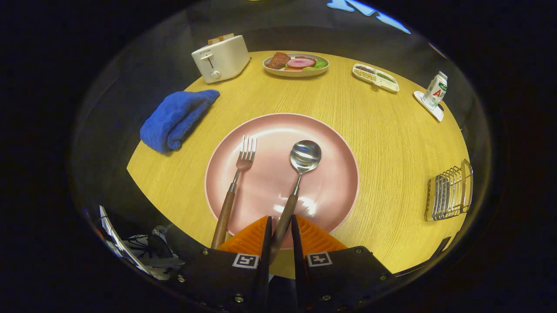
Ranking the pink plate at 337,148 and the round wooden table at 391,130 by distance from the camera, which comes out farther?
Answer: The round wooden table
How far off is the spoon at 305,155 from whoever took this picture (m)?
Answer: 0.173 m
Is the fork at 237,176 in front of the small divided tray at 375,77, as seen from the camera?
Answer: Yes
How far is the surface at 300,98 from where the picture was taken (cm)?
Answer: 25.1 cm
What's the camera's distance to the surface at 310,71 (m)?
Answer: 0.261 m
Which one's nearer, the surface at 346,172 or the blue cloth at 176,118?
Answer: The surface at 346,172
